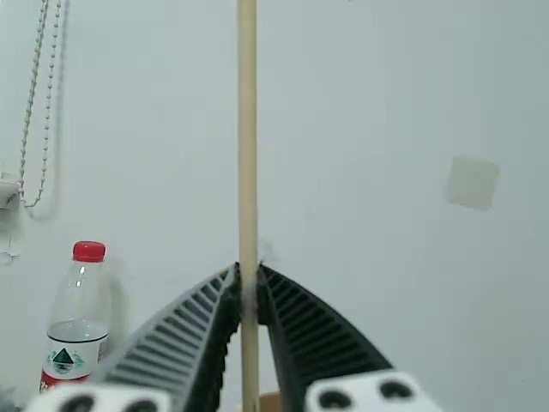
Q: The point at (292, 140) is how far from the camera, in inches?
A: 17.7 in
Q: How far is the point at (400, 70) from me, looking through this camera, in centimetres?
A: 45.2 cm
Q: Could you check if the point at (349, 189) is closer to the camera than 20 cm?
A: no
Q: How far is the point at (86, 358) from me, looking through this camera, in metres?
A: 0.399 m
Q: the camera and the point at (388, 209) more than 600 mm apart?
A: no
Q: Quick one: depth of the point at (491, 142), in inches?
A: 18.2 in
